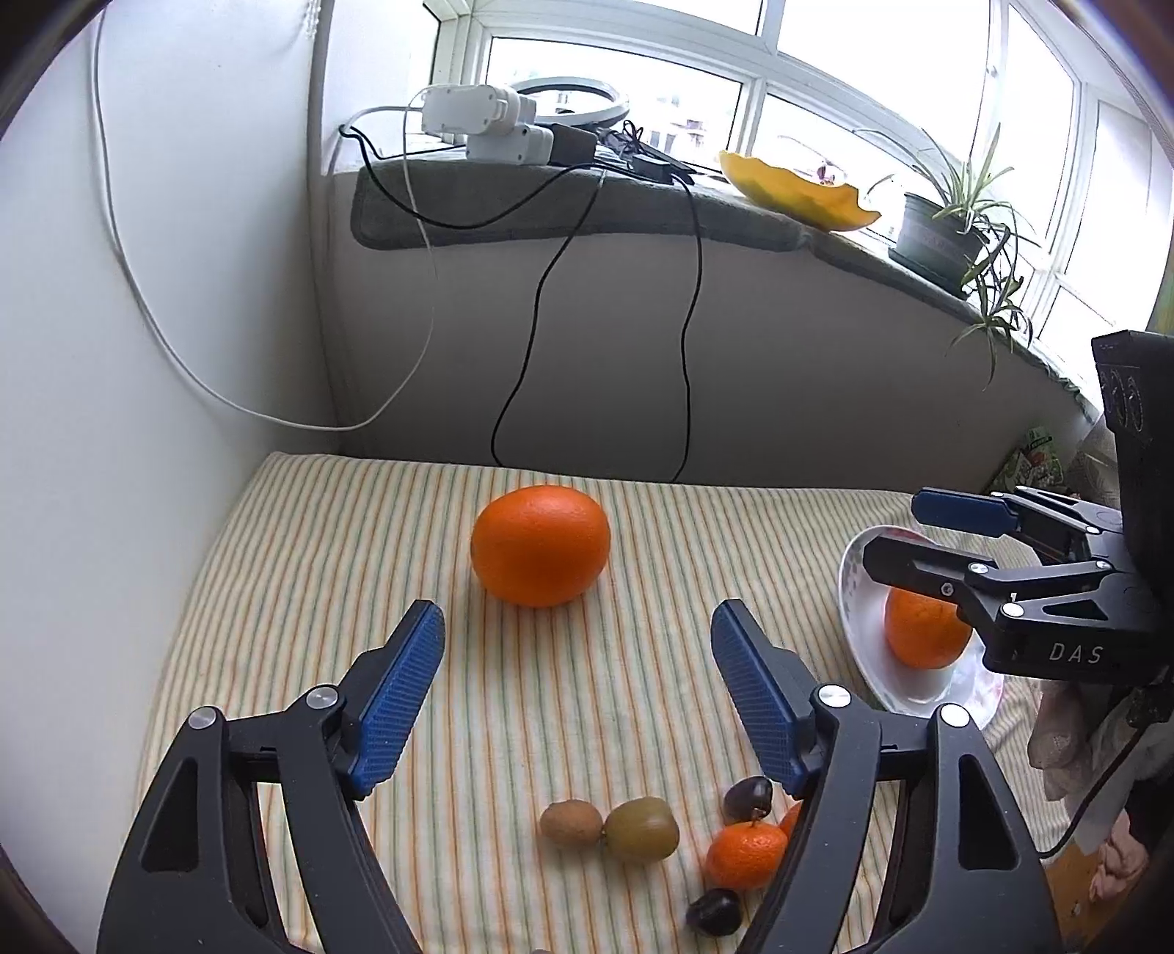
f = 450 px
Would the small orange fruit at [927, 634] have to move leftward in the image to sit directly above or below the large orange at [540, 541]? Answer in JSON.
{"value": "yes"}
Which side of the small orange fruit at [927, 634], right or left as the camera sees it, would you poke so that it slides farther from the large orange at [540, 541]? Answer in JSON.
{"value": "left"}
